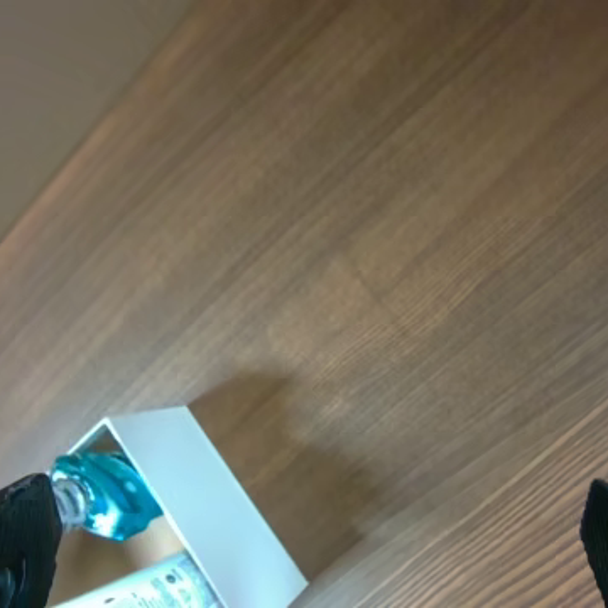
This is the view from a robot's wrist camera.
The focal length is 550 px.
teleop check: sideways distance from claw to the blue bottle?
0.149 meters to the left
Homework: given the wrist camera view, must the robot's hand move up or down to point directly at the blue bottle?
Down
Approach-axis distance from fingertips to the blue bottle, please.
Approx. 0.196 meters
